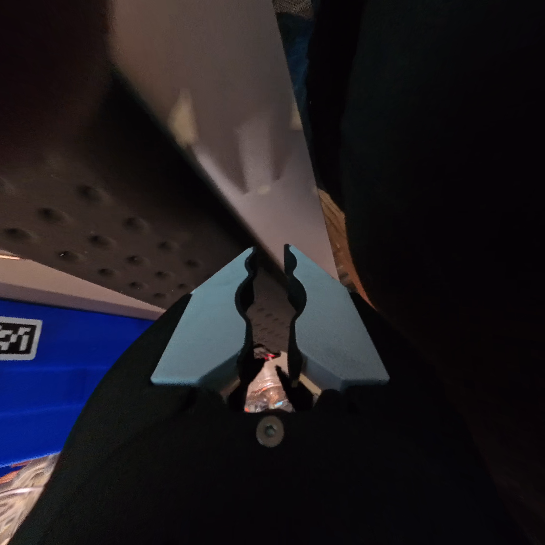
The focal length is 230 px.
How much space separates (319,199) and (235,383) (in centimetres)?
14.4

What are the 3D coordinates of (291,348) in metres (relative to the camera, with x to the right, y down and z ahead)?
(0.006, 0.025, 0.074)

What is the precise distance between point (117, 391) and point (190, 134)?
0.111 metres

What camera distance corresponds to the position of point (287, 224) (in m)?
0.184

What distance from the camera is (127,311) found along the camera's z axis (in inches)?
8.59

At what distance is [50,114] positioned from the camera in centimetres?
7.5

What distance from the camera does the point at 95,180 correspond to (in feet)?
0.312

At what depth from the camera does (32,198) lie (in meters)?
0.095

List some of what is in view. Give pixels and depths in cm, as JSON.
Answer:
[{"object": "dark perforated panel", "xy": [97, 230], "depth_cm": 11.5}]

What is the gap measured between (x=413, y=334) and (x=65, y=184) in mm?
195

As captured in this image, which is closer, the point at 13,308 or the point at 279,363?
the point at 13,308

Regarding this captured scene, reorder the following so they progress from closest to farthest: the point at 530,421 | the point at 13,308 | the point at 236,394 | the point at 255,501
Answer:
the point at 255,501 < the point at 530,421 < the point at 13,308 < the point at 236,394

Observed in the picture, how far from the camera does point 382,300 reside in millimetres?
160

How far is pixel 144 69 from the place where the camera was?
0.291 feet

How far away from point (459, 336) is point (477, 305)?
0.025 meters

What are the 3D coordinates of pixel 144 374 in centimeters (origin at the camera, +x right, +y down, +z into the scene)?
(-3.6, 2.9, 6.4)

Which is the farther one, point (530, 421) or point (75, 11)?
point (530, 421)

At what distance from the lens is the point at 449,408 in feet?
0.186
